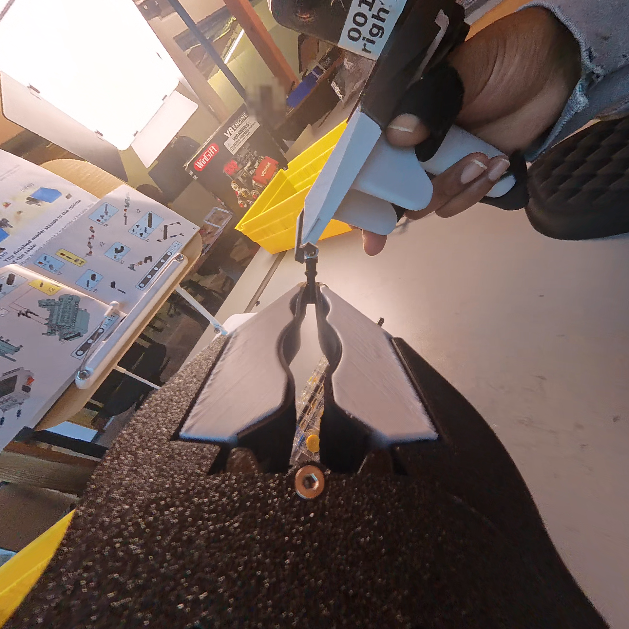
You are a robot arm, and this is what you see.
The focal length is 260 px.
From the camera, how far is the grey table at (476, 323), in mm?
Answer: 214 millimetres.
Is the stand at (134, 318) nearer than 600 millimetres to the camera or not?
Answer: Yes.
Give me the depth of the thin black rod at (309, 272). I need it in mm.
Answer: 134 millimetres.
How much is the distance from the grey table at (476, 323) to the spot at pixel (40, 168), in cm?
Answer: 58 centimetres.
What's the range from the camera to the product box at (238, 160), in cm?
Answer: 62 centimetres.
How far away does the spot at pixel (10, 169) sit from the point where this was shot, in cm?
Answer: 36 centimetres.
